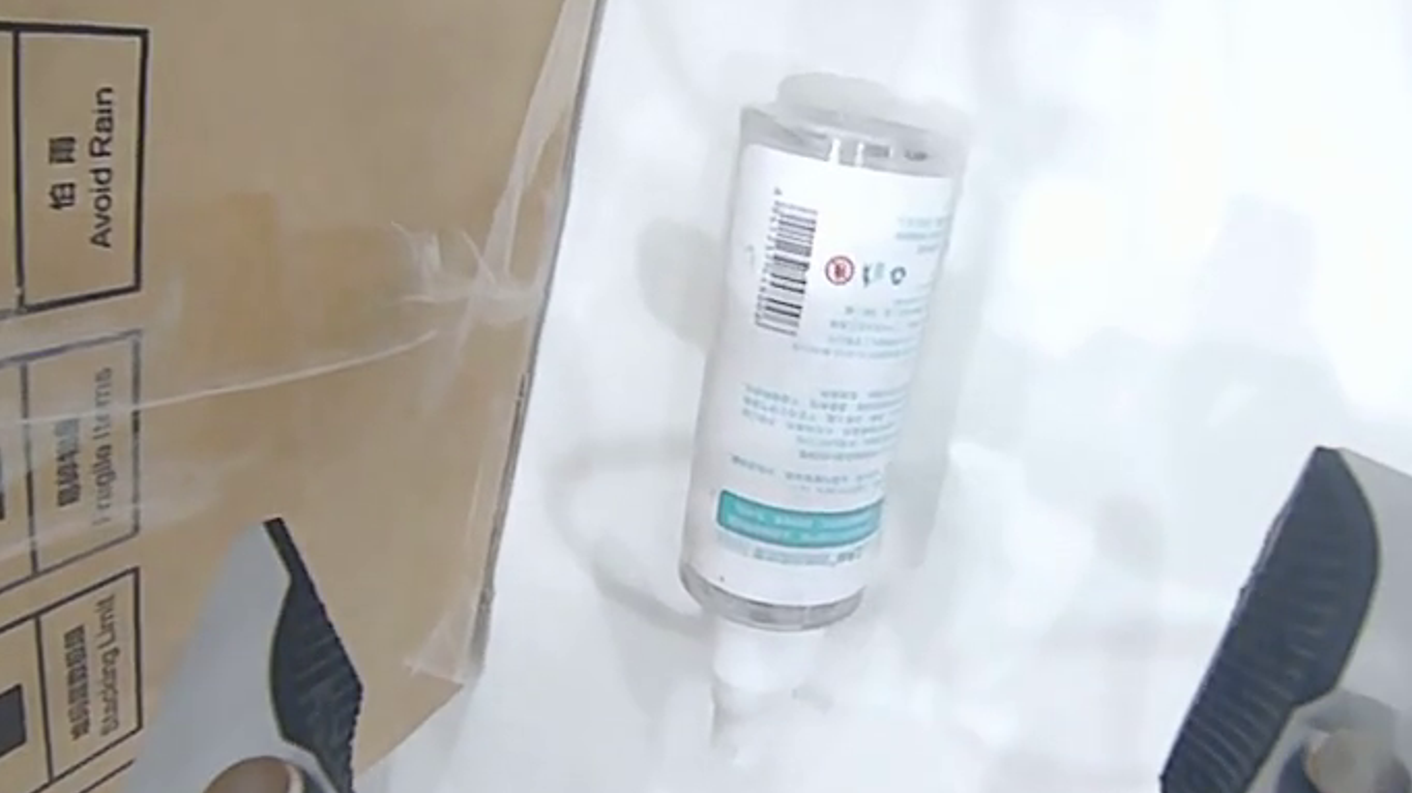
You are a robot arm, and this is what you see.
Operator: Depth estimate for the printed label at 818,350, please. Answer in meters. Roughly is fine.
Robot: The depth is 0.17m.
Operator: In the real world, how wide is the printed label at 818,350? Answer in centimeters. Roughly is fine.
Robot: 4cm
